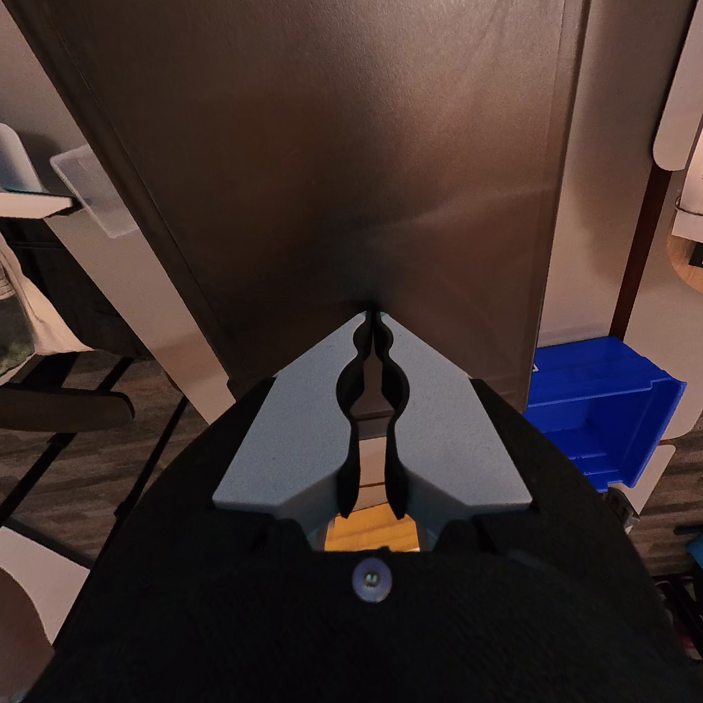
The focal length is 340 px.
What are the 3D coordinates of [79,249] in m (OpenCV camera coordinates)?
(-0.279, -0.106, 0.364)

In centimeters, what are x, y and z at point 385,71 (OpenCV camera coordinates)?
(1.0, -8.4, 9.9)

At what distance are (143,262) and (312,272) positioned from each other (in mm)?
315

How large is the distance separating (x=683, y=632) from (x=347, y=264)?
428.6cm

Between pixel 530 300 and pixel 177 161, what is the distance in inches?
5.88

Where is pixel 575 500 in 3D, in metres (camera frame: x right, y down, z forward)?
(0.043, 0.028, 0.063)

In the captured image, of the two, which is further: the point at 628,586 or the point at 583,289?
the point at 583,289

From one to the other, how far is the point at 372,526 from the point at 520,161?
0.694m

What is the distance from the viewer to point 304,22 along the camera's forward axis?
93 millimetres

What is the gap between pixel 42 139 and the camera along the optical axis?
303 millimetres

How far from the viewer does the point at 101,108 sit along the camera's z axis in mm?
109

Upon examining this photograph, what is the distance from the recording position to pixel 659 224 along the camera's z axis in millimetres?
329

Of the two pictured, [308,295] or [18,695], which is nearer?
[308,295]

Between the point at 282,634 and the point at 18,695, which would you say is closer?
the point at 282,634

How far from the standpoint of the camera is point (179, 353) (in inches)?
17.73

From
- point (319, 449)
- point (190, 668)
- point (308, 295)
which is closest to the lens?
point (190, 668)

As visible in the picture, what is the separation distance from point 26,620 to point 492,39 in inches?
18.76

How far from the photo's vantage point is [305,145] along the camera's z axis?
0.112 m

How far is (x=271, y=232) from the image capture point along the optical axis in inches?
5.15

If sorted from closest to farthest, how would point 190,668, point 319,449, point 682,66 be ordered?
1. point 190,668
2. point 319,449
3. point 682,66

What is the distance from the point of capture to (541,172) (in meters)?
0.116

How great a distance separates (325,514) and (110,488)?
8.272 feet

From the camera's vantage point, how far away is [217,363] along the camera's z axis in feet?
1.511
